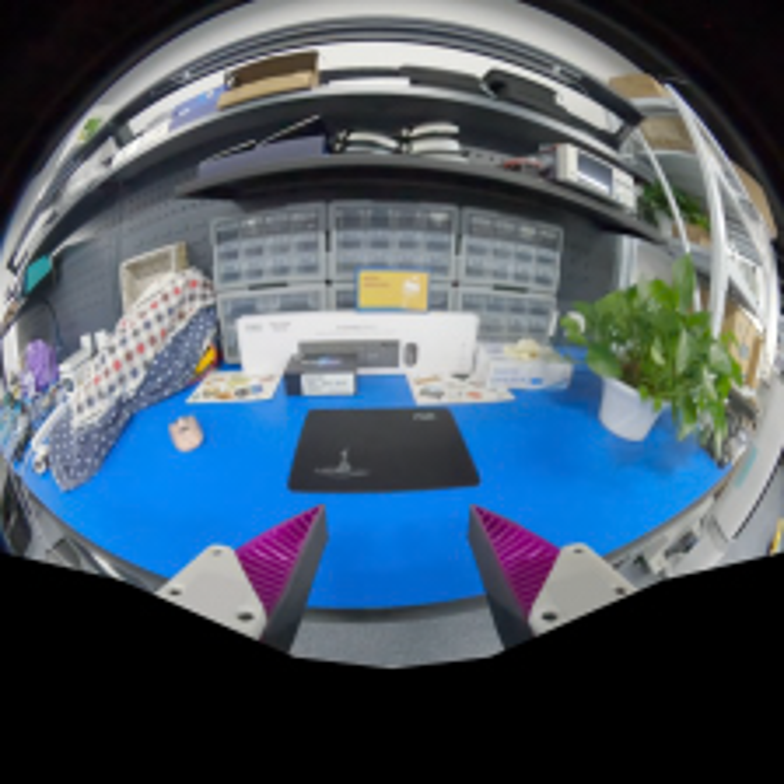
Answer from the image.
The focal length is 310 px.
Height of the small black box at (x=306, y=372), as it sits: 6 centimeters
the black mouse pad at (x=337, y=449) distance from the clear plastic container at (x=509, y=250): 58 centimeters
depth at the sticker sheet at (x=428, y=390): 64 centimeters
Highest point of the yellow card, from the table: 22 centimeters
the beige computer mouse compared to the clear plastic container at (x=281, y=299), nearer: the beige computer mouse
